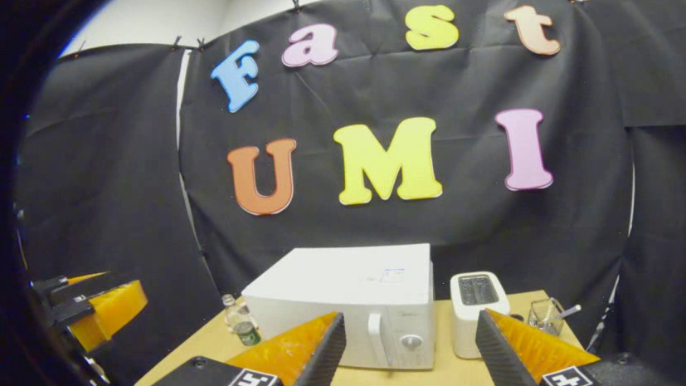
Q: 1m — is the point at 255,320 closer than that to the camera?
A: Yes.
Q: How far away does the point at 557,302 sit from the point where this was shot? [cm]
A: I'd say 46.9cm.
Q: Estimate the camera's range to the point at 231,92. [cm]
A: It's 98.6cm away.
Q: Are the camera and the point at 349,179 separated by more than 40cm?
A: Yes.
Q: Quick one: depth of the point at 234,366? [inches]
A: I'd say 2.9in.
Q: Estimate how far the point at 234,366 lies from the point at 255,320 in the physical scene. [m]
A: Estimated: 0.541m.
